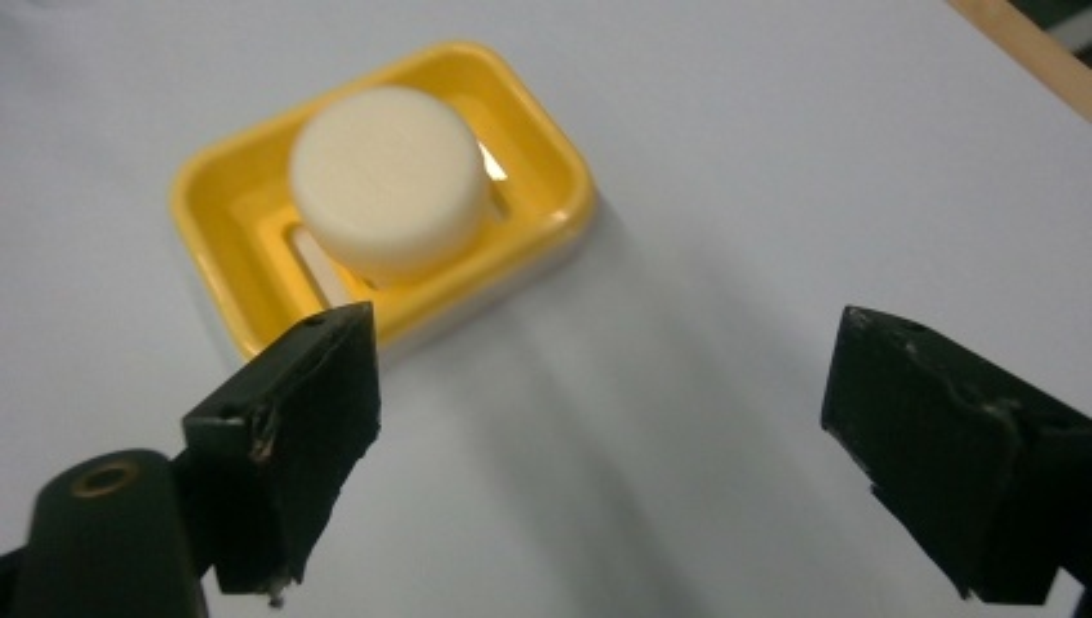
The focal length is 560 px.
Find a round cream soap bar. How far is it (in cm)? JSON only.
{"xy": [387, 181], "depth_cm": 17.9}
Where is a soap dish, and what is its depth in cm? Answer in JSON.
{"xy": [271, 276], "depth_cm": 20.1}
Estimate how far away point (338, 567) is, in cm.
18.2
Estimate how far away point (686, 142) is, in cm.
25.2
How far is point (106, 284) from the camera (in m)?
0.21
